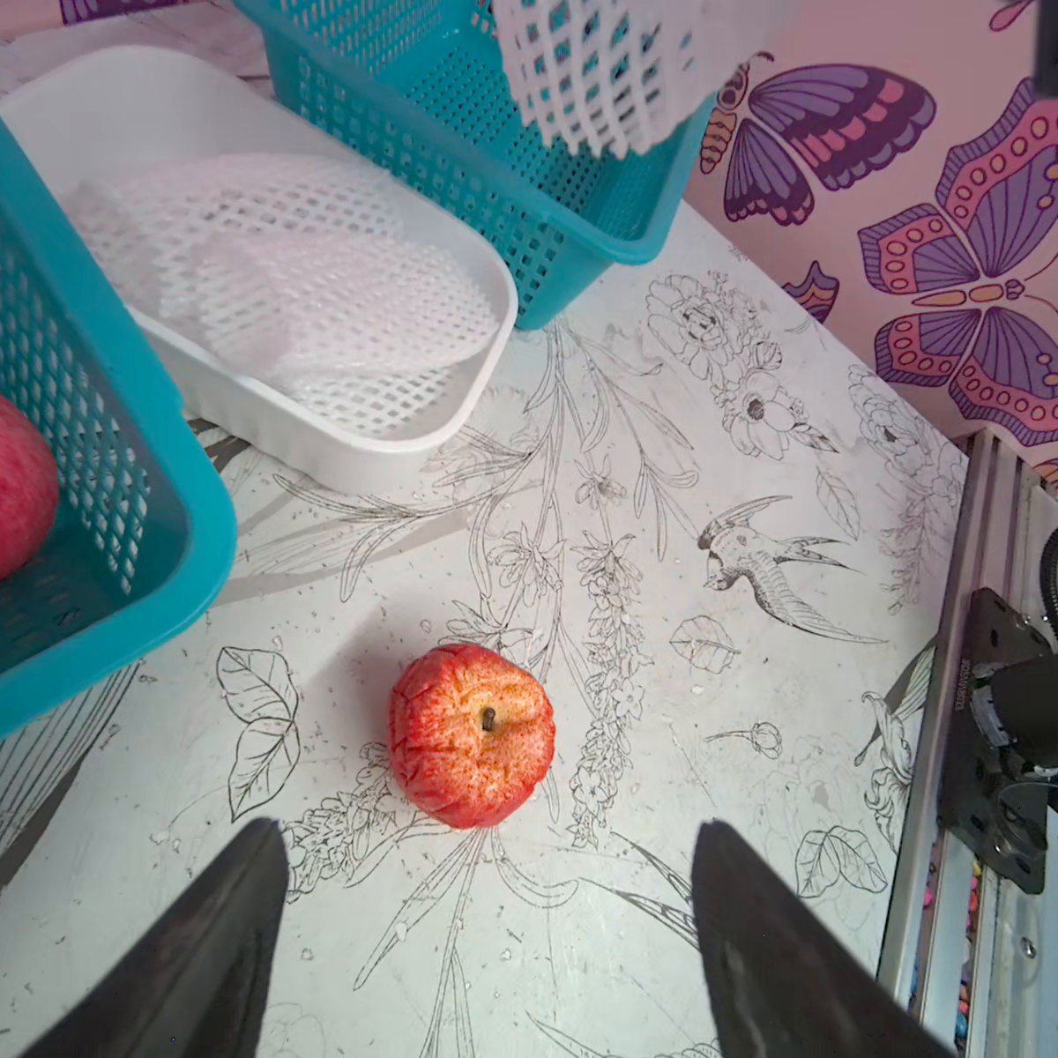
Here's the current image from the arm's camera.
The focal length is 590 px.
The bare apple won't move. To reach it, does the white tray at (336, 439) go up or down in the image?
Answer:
Down.
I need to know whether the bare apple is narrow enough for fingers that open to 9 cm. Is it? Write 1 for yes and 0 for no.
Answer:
1
